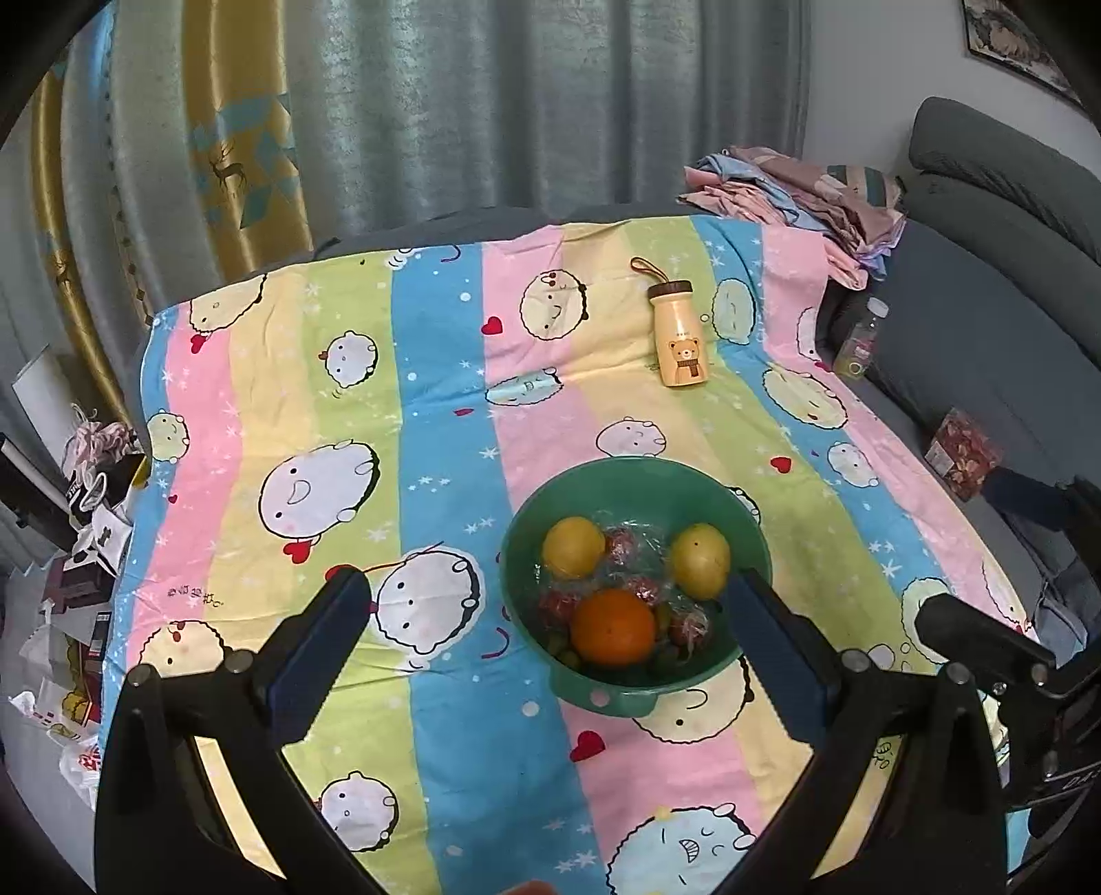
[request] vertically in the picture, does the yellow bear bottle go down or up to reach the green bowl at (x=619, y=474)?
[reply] Down
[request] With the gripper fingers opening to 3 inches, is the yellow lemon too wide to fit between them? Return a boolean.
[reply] False
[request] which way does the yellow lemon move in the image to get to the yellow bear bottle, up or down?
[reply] Up
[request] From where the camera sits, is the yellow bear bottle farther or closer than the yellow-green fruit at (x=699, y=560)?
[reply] Farther
